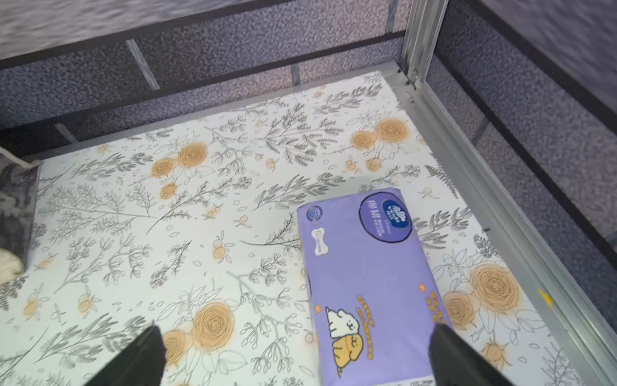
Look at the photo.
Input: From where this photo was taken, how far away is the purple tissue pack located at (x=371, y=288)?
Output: 0.217 m
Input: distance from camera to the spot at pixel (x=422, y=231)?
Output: 0.304 m
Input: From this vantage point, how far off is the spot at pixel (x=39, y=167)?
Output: 0.367 m
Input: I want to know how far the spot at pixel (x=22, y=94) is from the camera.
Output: 0.342 m
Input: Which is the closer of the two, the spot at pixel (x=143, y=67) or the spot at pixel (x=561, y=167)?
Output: the spot at pixel (x=561, y=167)
